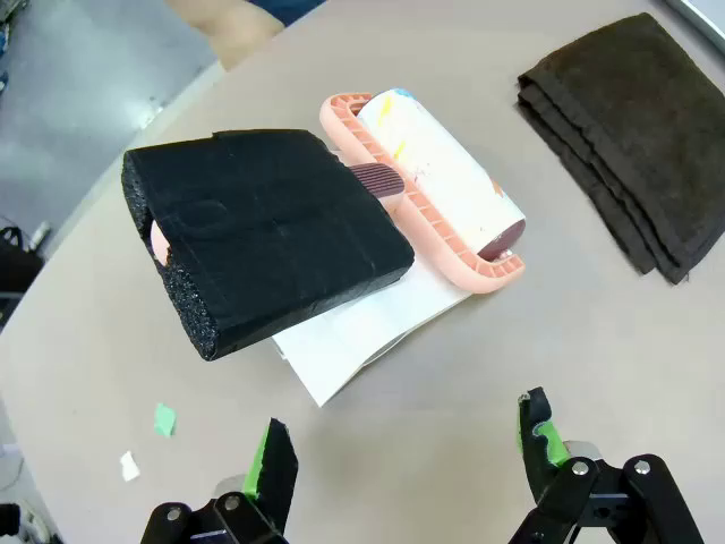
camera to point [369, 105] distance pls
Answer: 20.8 cm
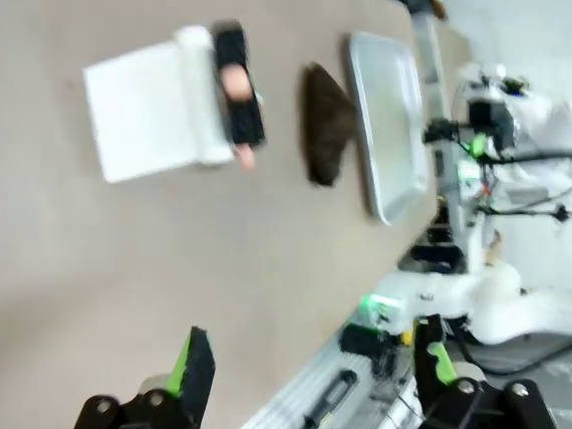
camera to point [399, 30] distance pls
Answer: 79.8 cm
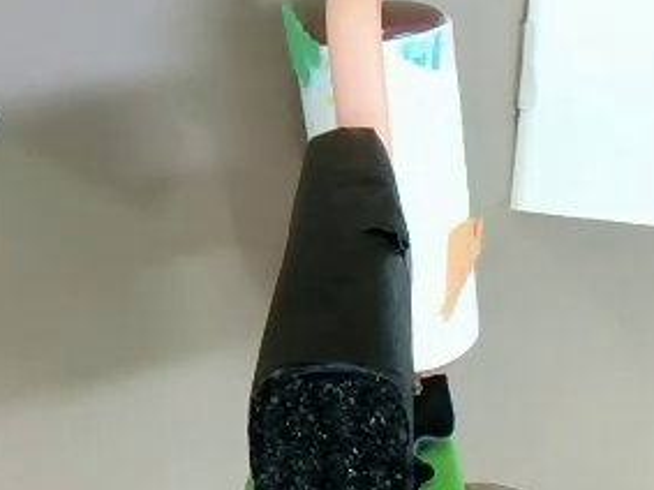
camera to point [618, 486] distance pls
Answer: 40.3 cm
